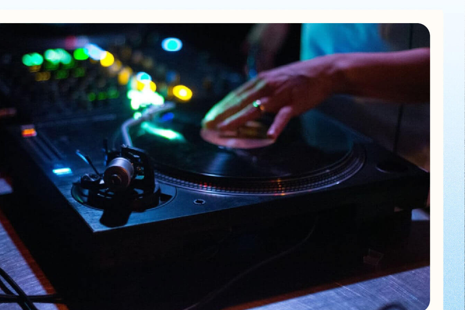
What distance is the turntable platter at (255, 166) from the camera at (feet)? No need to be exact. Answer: 4 feet
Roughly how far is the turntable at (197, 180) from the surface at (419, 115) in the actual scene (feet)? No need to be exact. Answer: 2 feet
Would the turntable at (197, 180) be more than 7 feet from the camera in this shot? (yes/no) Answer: no
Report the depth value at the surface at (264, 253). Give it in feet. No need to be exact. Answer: 4 feet
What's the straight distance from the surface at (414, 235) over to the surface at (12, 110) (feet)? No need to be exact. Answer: 2 feet
